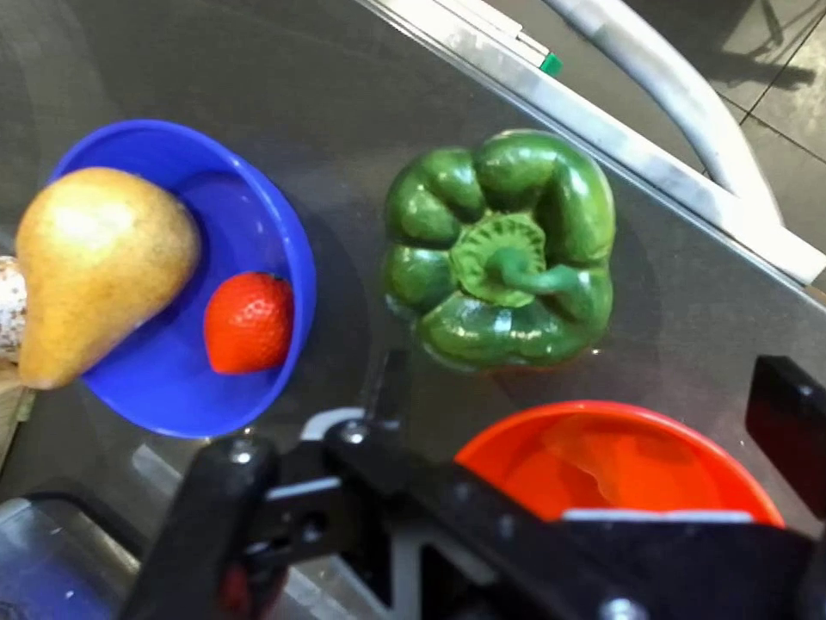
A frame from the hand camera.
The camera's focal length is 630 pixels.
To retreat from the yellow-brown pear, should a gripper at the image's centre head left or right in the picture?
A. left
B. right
B
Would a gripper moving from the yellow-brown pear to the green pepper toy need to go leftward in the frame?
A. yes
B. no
B
